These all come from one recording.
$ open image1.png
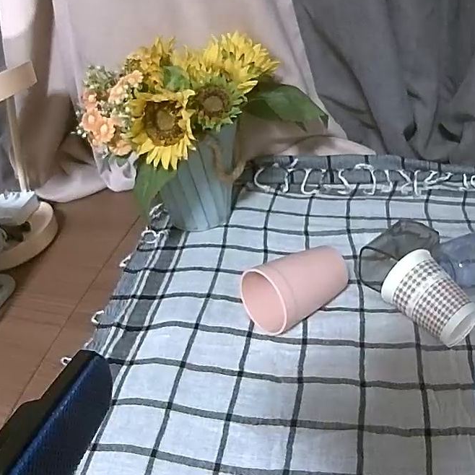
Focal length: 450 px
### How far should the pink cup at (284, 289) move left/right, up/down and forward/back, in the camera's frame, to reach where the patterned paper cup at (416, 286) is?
13.3 centimetres to the right, 0.0 centimetres up, 1.2 centimetres forward

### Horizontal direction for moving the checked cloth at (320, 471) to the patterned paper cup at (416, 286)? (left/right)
right

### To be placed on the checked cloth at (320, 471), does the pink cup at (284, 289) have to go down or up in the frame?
down

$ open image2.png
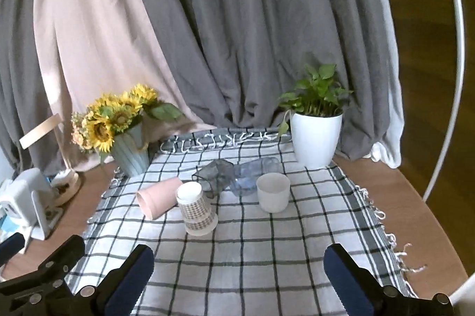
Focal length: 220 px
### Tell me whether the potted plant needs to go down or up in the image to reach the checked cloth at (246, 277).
down

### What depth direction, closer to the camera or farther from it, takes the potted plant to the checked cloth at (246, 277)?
closer

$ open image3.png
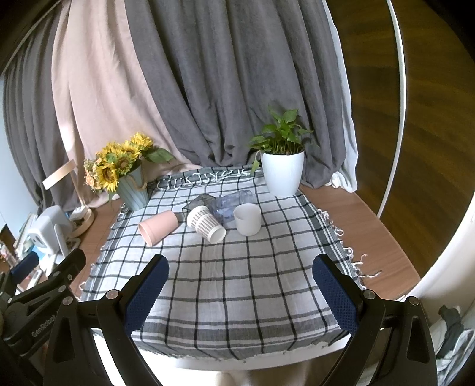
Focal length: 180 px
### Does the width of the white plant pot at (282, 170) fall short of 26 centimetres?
yep

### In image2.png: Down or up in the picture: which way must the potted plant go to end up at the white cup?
down

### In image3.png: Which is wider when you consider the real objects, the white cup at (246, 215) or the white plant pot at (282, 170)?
the white plant pot

